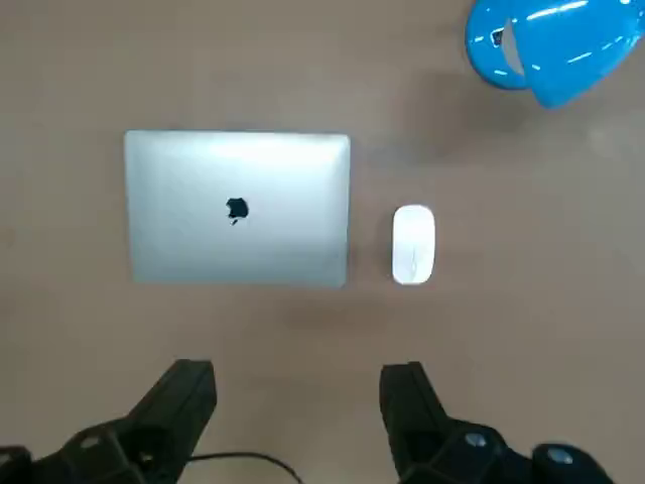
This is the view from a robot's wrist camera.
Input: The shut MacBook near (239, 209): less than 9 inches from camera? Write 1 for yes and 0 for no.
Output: 0
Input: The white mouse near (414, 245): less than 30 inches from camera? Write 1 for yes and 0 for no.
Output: 1
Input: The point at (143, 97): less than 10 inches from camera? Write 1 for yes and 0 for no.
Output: 0
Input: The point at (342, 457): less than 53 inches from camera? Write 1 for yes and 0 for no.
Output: 1
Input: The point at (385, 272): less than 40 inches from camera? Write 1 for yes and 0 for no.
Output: 1
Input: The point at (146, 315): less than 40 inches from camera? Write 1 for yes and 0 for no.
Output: 1
